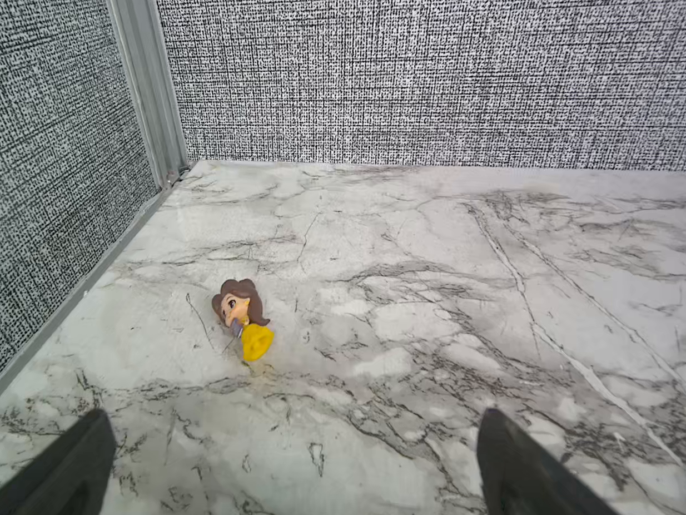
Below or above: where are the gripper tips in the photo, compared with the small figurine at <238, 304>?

below

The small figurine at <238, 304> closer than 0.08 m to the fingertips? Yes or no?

no

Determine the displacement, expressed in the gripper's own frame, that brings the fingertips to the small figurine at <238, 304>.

left 0.032 m / down 0.077 m / forward 0.143 m

